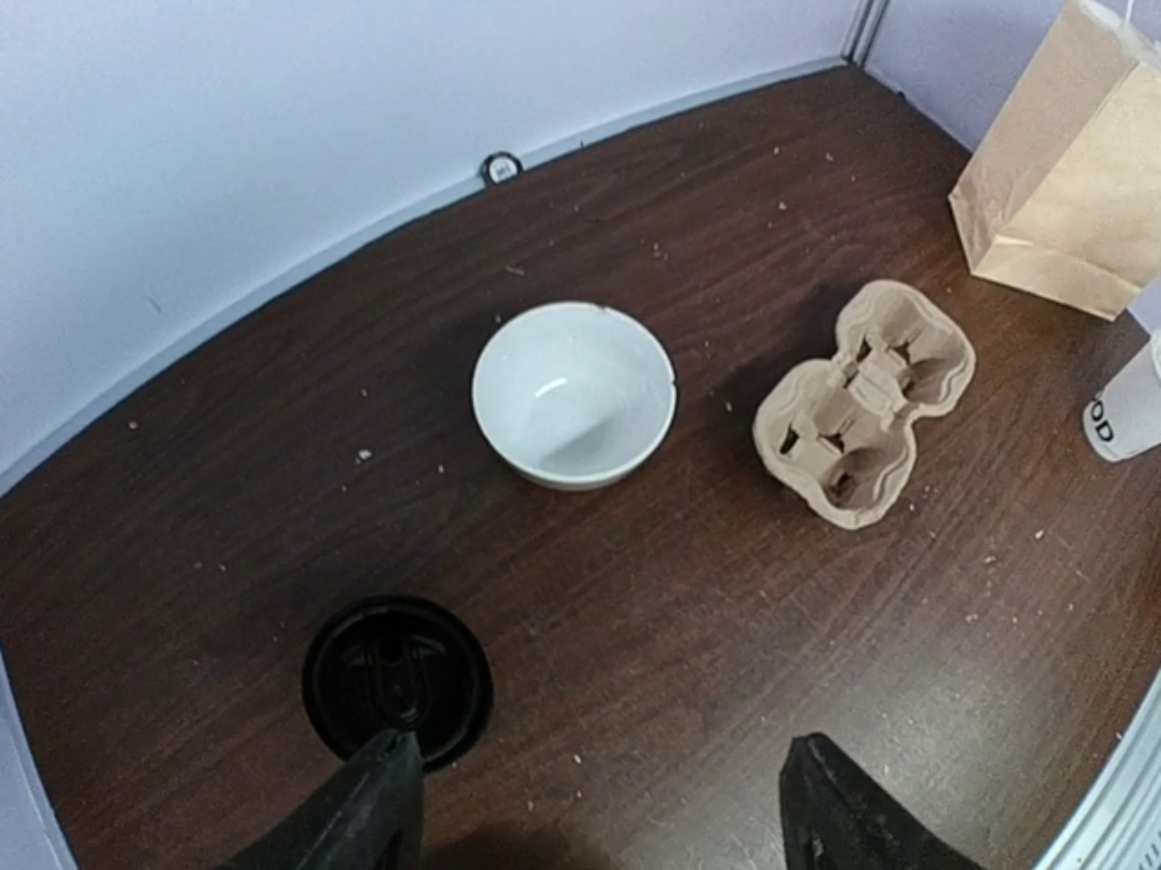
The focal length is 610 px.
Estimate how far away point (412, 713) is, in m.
0.267
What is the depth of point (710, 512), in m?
0.387
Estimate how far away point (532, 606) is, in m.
0.357
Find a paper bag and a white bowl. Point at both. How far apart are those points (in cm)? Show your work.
Paper bag: pixel (1058, 191), depth ~ 37.8 cm
White bowl: pixel (574, 390), depth ~ 39.7 cm
Gap in the image plane ~ 44.0 cm
Depth gap = 39.7 - 37.8 = 1.9 cm
Total distance = sqrt(gap in the image plane**2 + depth gap**2) = sqrt(44.0**2 + 1.9**2) = 44.0 cm
